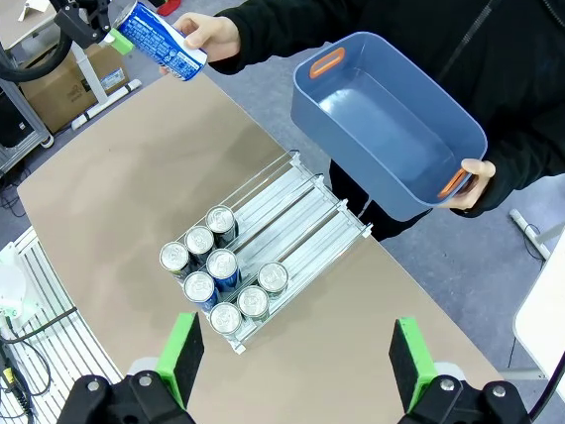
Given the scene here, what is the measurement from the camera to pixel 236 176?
80.0cm

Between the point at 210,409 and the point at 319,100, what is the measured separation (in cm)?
60.9

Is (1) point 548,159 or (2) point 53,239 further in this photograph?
(2) point 53,239

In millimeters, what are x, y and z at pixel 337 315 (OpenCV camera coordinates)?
(111, 209, 696)

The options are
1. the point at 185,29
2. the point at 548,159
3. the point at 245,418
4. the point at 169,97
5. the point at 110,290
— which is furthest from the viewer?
the point at 169,97

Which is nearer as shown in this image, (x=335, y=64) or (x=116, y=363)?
(x=335, y=64)

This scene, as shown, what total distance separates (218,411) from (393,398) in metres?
0.352

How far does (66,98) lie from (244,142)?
1.493 metres

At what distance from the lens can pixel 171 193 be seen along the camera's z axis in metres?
0.776

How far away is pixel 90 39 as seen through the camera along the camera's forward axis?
32.0 cm

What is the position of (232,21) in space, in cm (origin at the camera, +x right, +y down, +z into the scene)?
(-7.8, -29.6, 49.7)

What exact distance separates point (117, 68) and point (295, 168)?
1.588 m

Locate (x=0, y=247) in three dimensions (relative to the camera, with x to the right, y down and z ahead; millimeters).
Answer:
(-1586, 179, 1551)

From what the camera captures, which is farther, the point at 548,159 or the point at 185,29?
the point at 548,159

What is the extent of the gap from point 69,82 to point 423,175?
1875mm

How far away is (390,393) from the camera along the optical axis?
637 millimetres

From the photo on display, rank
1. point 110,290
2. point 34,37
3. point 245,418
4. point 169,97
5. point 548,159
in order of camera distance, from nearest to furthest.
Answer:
point 548,159 < point 245,418 < point 110,290 < point 169,97 < point 34,37

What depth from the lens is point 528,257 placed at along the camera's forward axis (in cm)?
175.5

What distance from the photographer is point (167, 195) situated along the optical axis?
0.774 meters

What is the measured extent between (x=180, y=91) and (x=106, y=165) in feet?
0.903

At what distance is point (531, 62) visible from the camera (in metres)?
0.443

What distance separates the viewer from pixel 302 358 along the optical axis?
2.168 ft

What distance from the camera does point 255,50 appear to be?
1.807ft
